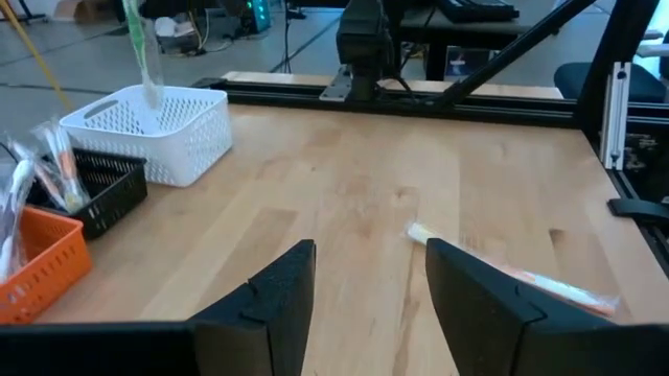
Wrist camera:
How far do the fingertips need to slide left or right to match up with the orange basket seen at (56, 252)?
27.1 centimeters left.
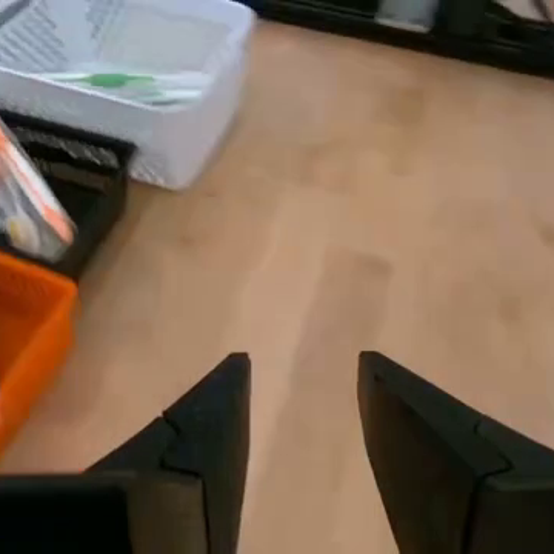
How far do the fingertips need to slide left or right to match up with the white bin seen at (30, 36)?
20.3 centimeters left.
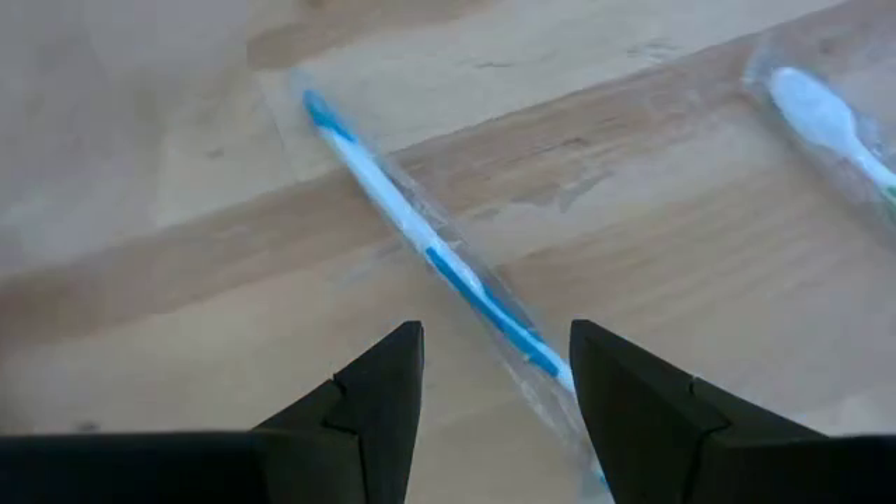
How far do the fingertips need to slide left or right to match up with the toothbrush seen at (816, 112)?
11.4 centimeters right.
